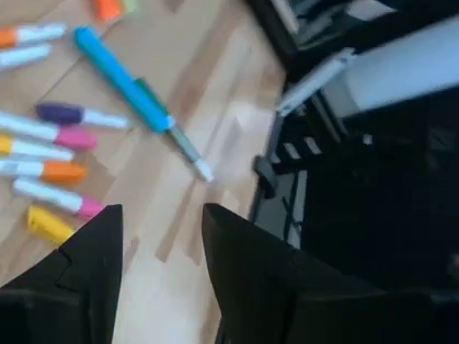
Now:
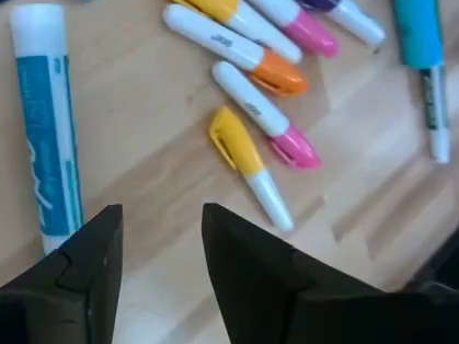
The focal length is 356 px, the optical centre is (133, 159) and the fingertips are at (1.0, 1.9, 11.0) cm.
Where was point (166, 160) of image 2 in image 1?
[2, 260]
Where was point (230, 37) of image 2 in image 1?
[15, 162]
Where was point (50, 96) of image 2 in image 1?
out of view
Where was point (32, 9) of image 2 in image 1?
out of view
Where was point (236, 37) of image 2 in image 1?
[19, 161]
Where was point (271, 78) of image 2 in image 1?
[56, 176]
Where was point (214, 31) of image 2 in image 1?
[1, 163]
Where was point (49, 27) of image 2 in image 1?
out of view
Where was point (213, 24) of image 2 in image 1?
out of view
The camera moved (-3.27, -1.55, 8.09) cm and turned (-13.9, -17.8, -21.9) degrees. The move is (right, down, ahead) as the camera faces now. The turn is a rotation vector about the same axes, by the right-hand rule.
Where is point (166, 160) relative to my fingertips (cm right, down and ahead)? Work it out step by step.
In image 1: (2, 260)
Lens distortion: small
Corrected for the turn = (2, 260) rotated by (13.9, 17.8, 21.9) degrees = (108, 138)
Disparity in x = 108 − 166 = -58 px
Pixels from centre = 108 − 133 = -25 px
Depth = (focal length × move right − pixels from centre × move ahead) / disparity = (356 × (-3.27) − (-25) × 8.09) / (-58) = (-1164.12 − (-202.25)) / (-58) = -961.87 / (-58) = 16.6 cm
Right of the camera = (x − centre x) × depth / focal length = (166 − 133) × 16.6 / 356 = 1.5 cm
Down from the camera = (y − centre y) × depth / focal length = (160 − 159) × 16.6 / 356 = 0.0 cm
From the fingertips = (right, down, depth) − fingertips = (1.5, 0.0, 16.6) − (1.0, 1.9, 11.0) = (0.5, -1.9, 5.6) cm
Between the fingers? no
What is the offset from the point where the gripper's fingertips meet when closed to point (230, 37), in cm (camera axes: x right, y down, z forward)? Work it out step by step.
In image 1: (15, 162)
Lens distortion: small
Corrected for the turn = (15, 162) rotated by (13.9, 17.8, 21.9) degrees = (149, 54)
Disparity in x = 149 − 230 = -81 px
Pixels from centre = 149 − 133 = 16 px
Depth = (focal length × move right − pixels from centre × move ahead) / disparity = (356 × (-3.27) − 16 × 8.09) / (-81) = (-1164.12 − 129.44) / (-81) = -1293.56 / (-81) = 16.0 cm
Right of the camera = (x − centre x) × depth / focal length = (230 − 133) × 16.0 / 356 = 4.4 cm
Down from the camera = (y − centre y) × depth / focal length = (37 − 159) × 16.0 / 356 = -5.5 cm
From the fingertips = (right, down, depth) − fingertips = (4.4, -5.5, 16.0) − (1.0, 1.9, 11.0) = (3.4, -7.4, 5.0) cm
Between the fingers? no
